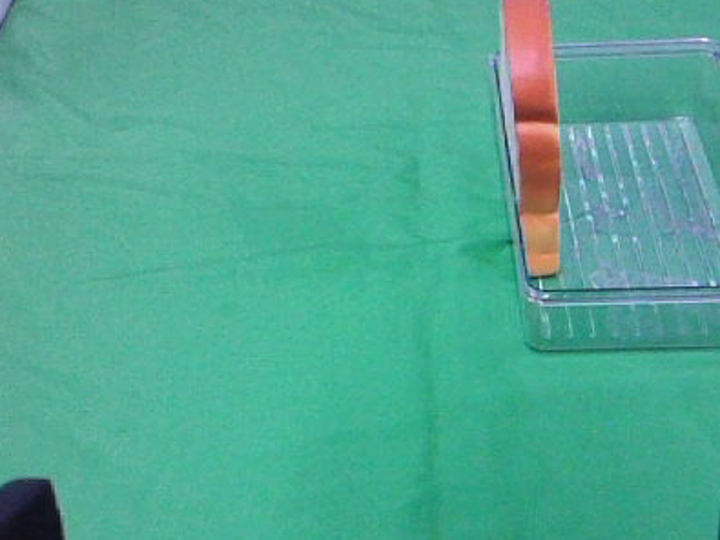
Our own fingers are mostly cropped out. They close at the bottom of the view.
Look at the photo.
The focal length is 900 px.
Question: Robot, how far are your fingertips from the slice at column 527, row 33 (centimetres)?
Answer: roughly 32.1 centimeters

